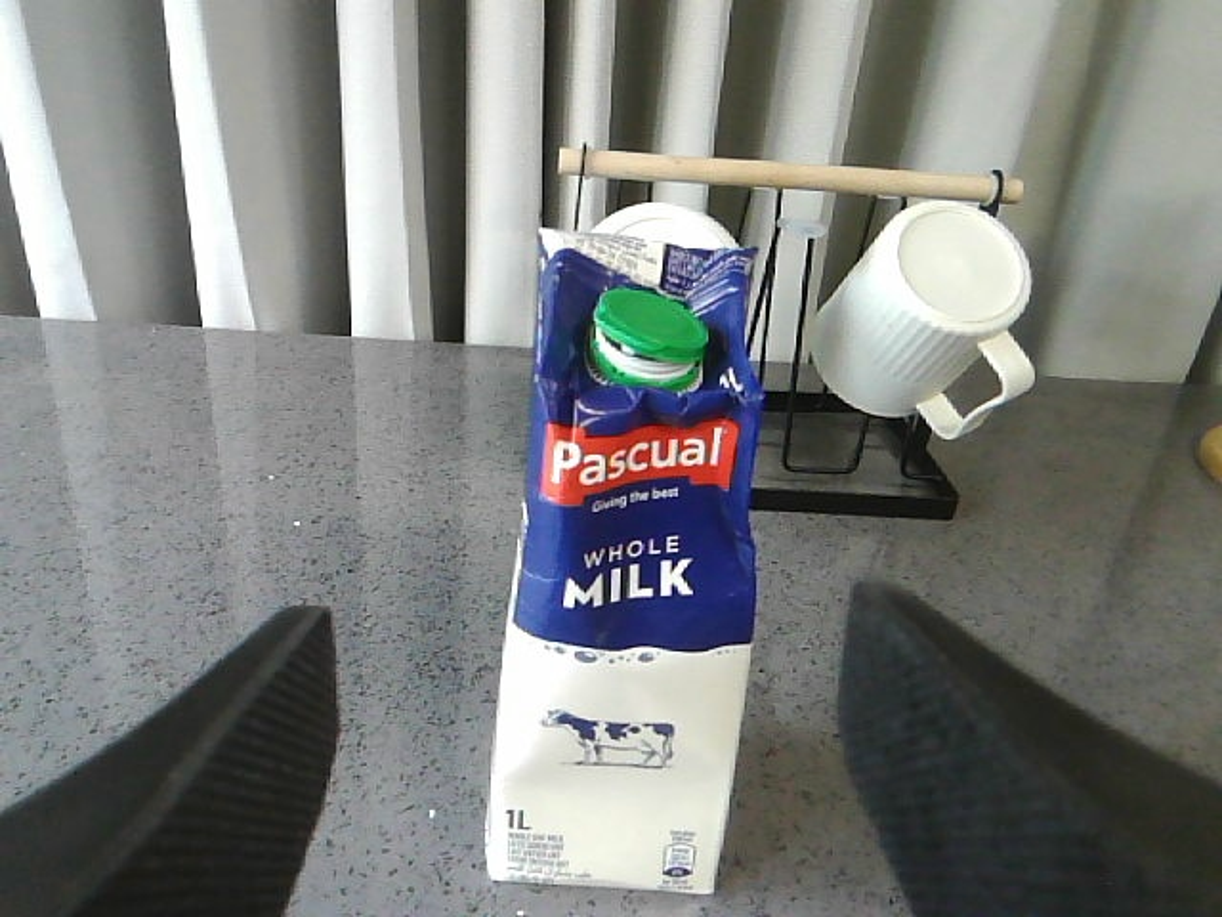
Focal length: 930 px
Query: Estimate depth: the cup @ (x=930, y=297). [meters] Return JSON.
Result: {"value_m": 0.440}
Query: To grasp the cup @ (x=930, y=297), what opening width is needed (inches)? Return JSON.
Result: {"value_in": 3.9}
